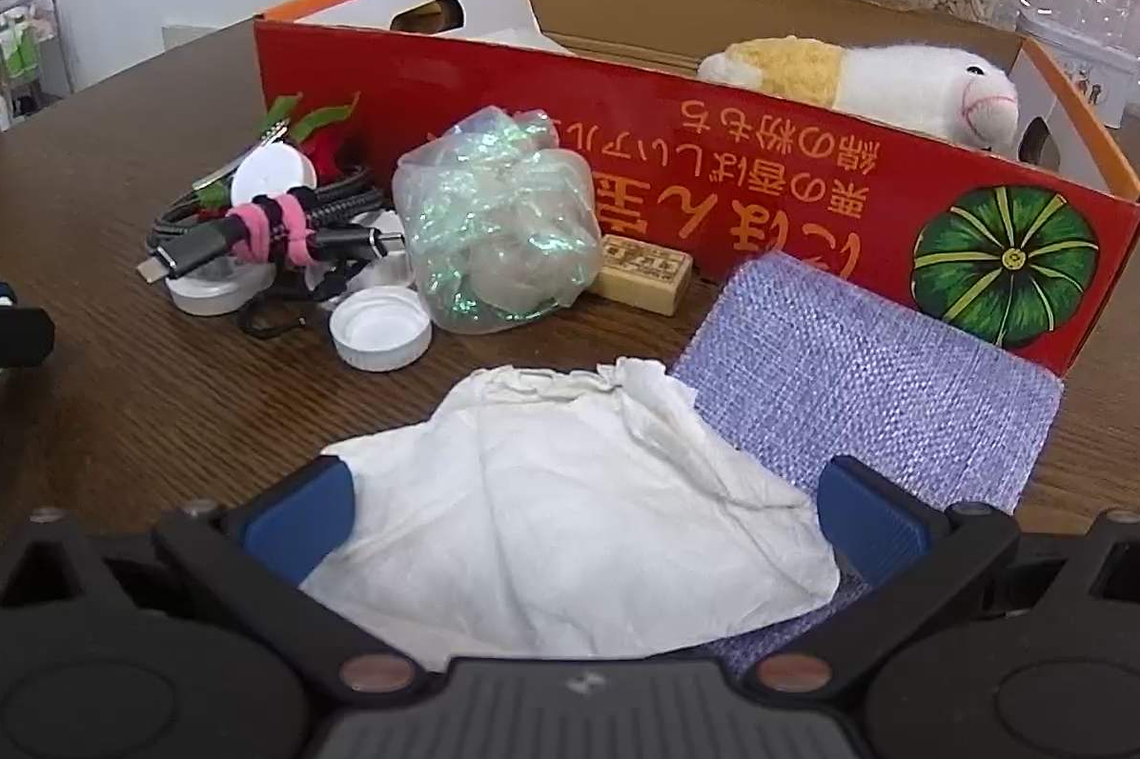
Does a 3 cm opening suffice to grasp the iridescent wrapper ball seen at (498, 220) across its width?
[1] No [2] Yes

1

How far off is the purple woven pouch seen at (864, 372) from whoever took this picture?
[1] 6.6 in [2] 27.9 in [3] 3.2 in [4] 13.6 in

1

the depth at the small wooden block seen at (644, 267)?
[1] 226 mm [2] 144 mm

1

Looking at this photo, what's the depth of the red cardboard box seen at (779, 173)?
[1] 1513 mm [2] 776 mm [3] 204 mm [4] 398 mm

3

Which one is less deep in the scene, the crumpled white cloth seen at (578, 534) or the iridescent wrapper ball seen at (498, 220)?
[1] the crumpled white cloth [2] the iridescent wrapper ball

1

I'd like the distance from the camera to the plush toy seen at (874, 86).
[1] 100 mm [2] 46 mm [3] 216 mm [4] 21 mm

3

